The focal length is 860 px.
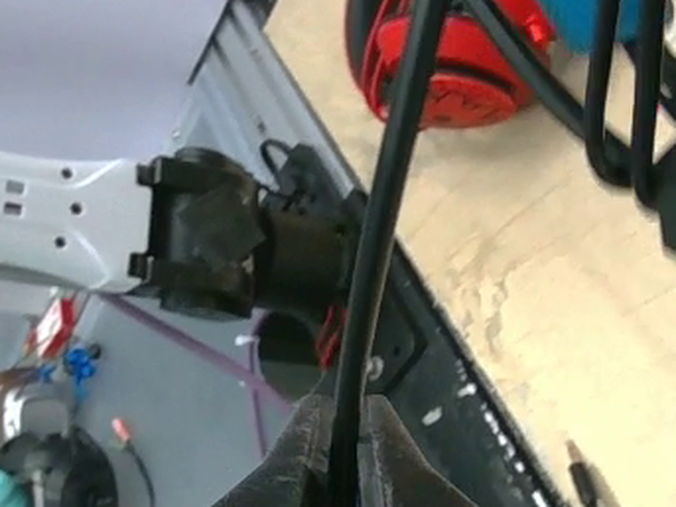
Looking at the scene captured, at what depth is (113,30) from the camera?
0.72 m

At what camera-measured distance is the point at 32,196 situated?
41.5 centimetres

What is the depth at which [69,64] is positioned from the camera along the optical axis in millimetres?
721

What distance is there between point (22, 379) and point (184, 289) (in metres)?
0.48

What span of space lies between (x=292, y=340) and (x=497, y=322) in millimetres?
177

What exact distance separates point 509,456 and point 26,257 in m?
0.26

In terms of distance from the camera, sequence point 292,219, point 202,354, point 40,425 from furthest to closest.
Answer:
point 40,425
point 202,354
point 292,219

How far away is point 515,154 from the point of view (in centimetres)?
45.8

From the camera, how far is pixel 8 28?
683 millimetres

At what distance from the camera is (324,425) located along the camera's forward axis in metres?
0.12

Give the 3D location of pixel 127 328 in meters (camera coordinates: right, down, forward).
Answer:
(-0.199, 0.072, 0.811)

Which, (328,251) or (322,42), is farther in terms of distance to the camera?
(322,42)

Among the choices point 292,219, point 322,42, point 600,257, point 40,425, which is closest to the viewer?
point 600,257

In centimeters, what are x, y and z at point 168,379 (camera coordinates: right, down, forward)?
(-14.4, 10.8, 72.6)

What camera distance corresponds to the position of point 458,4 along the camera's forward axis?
406mm

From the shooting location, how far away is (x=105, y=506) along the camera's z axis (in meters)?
0.73

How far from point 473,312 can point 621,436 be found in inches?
4.46

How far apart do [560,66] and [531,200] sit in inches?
2.72

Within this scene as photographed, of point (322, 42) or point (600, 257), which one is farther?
point (322, 42)

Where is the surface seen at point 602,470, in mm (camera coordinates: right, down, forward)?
(120, 99, 381)

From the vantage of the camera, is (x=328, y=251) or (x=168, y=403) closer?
(x=328, y=251)

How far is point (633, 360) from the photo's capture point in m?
0.38

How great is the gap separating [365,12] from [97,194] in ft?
0.65
